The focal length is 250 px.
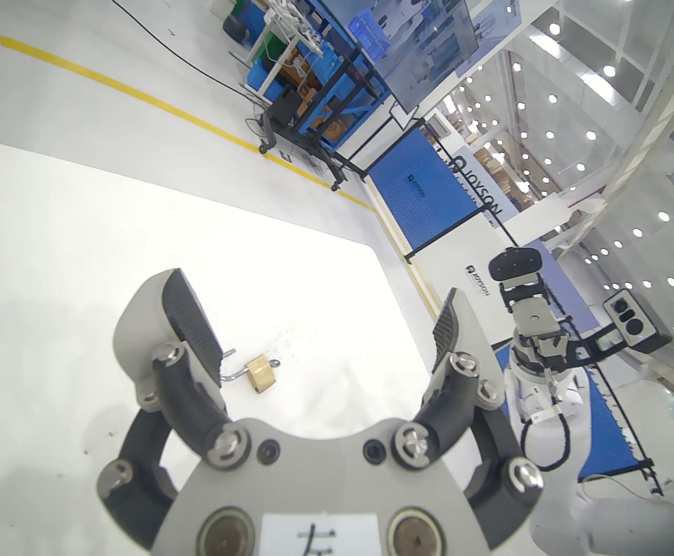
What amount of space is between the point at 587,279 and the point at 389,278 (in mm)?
6041

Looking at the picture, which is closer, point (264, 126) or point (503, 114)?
point (264, 126)

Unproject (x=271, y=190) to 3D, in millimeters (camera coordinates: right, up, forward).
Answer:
(-431, 681, 1940)

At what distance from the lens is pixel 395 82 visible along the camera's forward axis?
2.192 m

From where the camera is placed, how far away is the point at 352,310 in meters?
0.638

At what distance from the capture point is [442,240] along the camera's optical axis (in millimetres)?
3249

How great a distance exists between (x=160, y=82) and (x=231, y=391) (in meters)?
2.219

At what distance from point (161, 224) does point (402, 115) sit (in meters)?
3.140

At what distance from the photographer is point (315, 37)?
7.854ft

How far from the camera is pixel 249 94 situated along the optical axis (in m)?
2.524

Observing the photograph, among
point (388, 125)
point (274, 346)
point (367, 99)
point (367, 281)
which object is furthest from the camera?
point (388, 125)

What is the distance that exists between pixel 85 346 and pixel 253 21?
4.480 meters

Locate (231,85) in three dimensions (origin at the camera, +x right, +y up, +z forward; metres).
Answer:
(-0.930, 1.868, 2.339)

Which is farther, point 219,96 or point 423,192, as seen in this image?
point 423,192

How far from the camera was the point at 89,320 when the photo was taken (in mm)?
258

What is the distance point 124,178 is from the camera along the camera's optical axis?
36.4 cm

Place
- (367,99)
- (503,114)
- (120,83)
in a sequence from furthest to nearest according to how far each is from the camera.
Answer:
(503,114)
(367,99)
(120,83)

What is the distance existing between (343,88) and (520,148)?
5.997 metres

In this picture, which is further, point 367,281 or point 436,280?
point 436,280

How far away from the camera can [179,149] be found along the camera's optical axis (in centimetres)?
145.0

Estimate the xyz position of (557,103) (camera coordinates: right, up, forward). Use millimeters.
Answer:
(4537, 3452, 4534)

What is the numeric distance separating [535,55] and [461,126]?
206.1 cm

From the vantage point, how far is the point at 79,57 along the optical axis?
3.958ft
